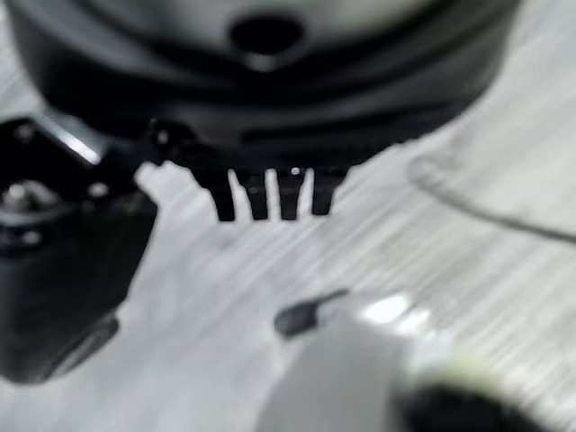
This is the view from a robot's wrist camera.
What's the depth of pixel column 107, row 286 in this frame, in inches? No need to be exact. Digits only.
3
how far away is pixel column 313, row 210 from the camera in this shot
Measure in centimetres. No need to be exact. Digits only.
15
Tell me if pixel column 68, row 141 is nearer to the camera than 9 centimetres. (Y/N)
Y.
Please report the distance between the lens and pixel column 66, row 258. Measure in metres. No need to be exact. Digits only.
0.06
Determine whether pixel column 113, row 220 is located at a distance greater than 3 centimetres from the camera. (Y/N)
Y.
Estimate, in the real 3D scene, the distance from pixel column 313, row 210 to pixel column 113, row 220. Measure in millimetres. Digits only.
97
